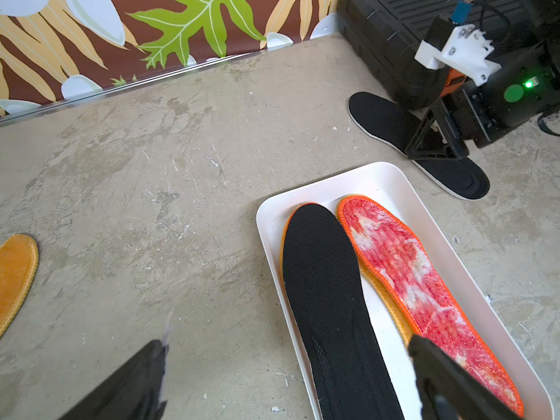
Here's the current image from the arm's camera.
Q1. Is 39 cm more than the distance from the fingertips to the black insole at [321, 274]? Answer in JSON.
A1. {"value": true}

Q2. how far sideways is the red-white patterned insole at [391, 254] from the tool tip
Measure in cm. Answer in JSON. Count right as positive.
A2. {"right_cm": 11.2}

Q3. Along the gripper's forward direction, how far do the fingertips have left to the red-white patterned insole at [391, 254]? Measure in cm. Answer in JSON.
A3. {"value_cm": 17.2}

